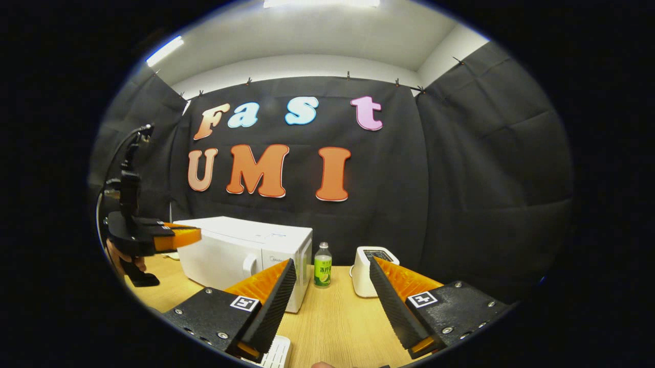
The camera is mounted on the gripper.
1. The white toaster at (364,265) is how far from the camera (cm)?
I'd say 43.6 centimeters.
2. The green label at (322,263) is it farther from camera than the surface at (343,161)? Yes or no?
no
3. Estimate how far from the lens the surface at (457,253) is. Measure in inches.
That's 20.8 inches.
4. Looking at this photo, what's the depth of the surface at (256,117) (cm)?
Its depth is about 83.2 centimeters.
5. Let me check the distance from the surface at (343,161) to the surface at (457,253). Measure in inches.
Approximately 31.3 inches.
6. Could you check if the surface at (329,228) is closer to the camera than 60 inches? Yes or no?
yes
